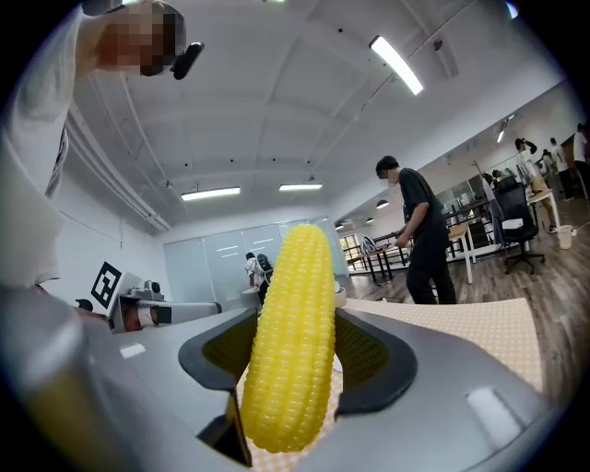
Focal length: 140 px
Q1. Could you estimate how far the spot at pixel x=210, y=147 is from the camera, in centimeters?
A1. 228.0

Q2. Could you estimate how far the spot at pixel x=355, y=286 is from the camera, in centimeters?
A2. 322.8

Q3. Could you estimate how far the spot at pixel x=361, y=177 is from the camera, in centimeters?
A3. 354.8

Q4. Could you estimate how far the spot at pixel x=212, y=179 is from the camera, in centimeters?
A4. 300.4

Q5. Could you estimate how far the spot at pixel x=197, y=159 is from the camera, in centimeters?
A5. 242.9

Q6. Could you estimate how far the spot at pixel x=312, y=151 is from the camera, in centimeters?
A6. 333.6

